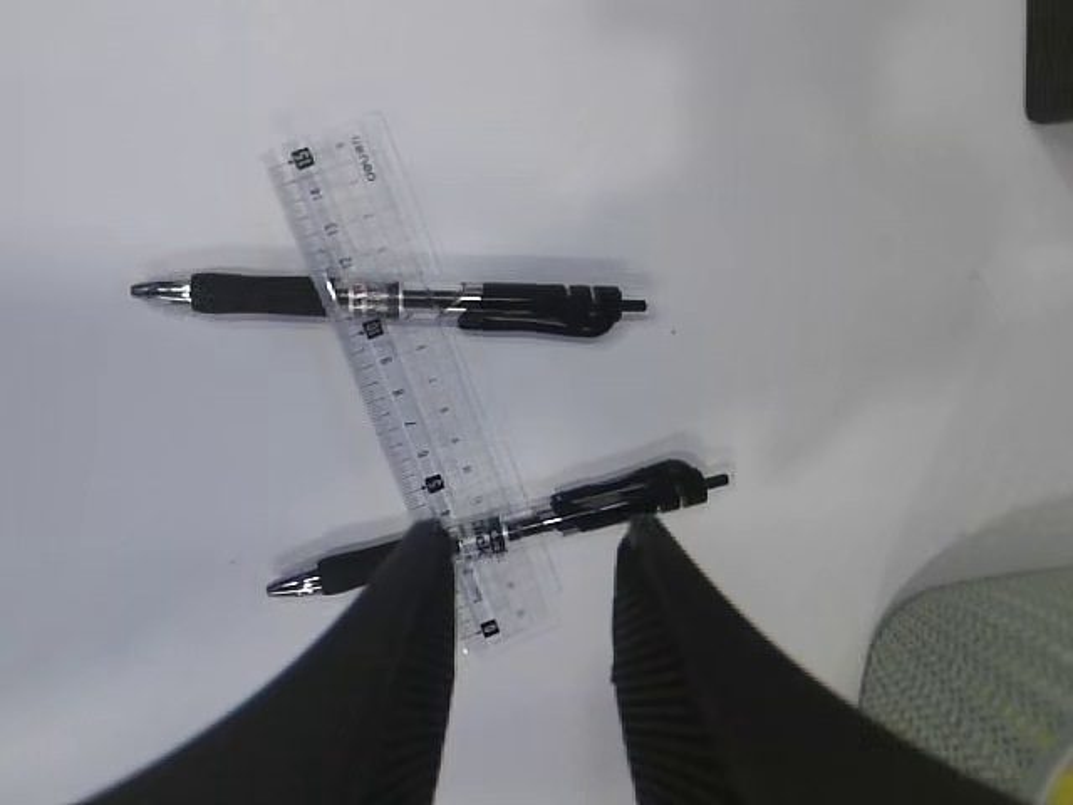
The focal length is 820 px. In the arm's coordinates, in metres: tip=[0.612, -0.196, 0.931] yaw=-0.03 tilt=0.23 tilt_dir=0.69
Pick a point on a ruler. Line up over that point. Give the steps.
Ruler: pixel (411, 378)
Going straight down, the gripper lands at: (445, 336)
Offset right in the image ≈ -0.011 m
Offset up in the image ≈ -0.012 m
Image right, in the arm's axes = (cos(yaw), sin(yaw)) = (cos(-0.03), sin(-0.03)) = (1.000, -0.030)
Image up, in the arm's axes = (-sin(yaw), cos(yaw)) = (0.030, 1.000)
Move = offset right × image right + offset up × image up = -0.011 × (1.000, -0.030) + (-0.012) × (0.030, 1.000) = (-0.011, -0.012) m
New position = tip + move = (0.612, -0.196) + (-0.011, -0.012) = (0.601, -0.208) m
Length of the move = √((-0.011)² + (-0.012)²) = 0.016 m
Already lined up (within 0.02 m)? 0.016 < 0.02, so yes
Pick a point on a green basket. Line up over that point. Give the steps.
Green basket: pixel (981, 673)
Going straight down, the gripper lands at: (445, 336)
Offset right in the image ≈ 0.144 m
Offset up in the image ≈ -0.089 m
Image right, in the arm's axes = (cos(yaw), sin(yaw)) = (cos(-0.03), sin(-0.03)) = (1.000, -0.030)
Image up, in the arm's axes = (-sin(yaw), cos(yaw)) = (0.030, 1.000)
Move = offset right × image right + offset up × image up = 0.144 × (1.000, -0.030) + (-0.089) × (0.030, 1.000) = (0.141, -0.093) m
New position = tip + move = (0.612, -0.196) + (0.141, -0.093) = (0.753, -0.289) m
Length of the move = √(0.141² + (-0.093)²) = 0.169 m
Already lined up (within 0.02 m)? 0.169 ≥ 0.02, so no
